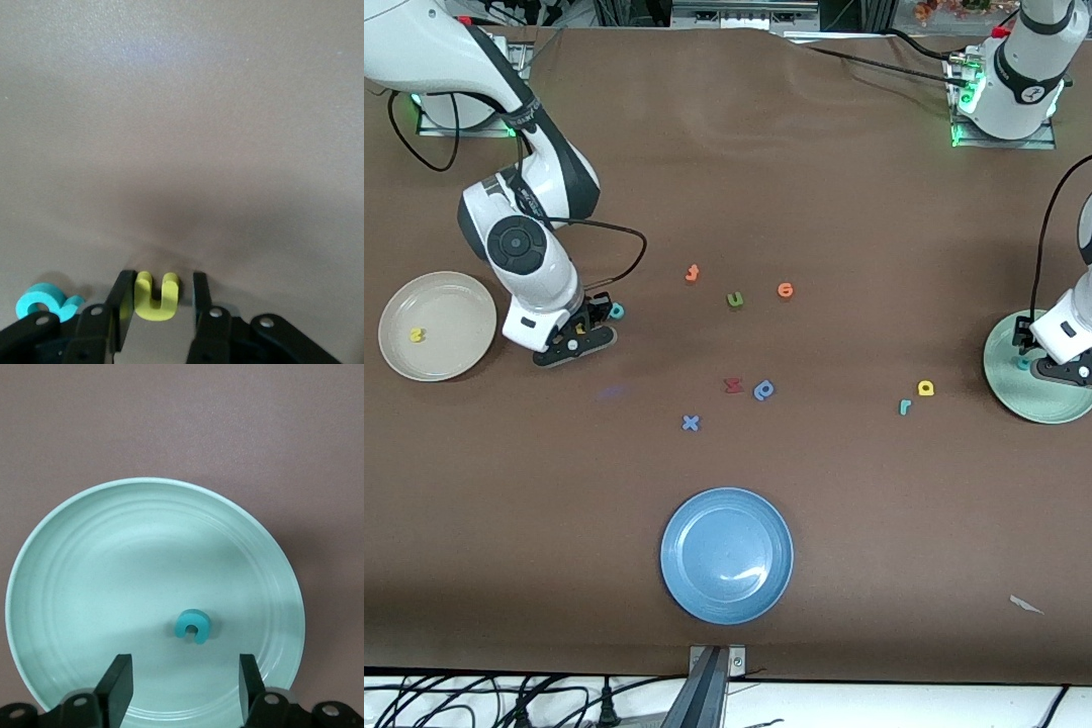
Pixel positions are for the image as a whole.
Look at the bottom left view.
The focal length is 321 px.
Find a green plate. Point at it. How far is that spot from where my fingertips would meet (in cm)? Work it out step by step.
Where the fingertips would meet: pixel (185, 669), depth ≈ 16.4 cm
Green plate: pixel (104, 596), depth ≈ 22.8 cm
Forward = object depth − fingertip depth = 22.8 − 16.4 = 6.4 cm
Right of the fingertips ≈ -6.1 cm
Down from the fingertips ≈ -2.9 cm
Straight-line distance = √(forward² + right² + down²) = √(6.4² + (-6.1)² + (-2.9)²) = 9.3 cm
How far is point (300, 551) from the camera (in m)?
0.22
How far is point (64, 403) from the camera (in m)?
0.21
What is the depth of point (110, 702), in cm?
12.3
